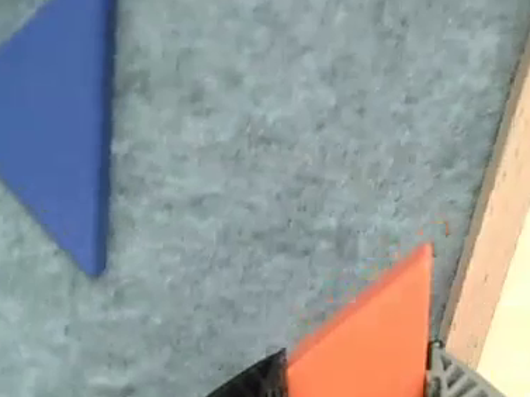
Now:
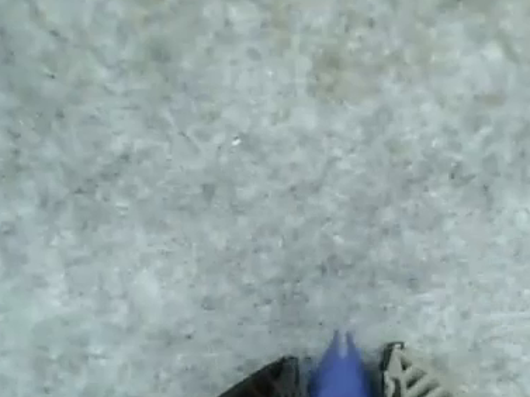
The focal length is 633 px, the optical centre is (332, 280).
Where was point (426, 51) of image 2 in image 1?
out of view
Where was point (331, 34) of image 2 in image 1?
out of view
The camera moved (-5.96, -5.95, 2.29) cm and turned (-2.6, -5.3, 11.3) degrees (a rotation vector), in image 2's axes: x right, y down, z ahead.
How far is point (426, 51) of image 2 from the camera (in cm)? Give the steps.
In image 1: out of view, so can't triangulate
Estimated depth ≈ 9.3 cm
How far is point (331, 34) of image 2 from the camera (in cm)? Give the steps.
In image 1: out of view, so can't triangulate
Estimated depth ≈ 9.3 cm
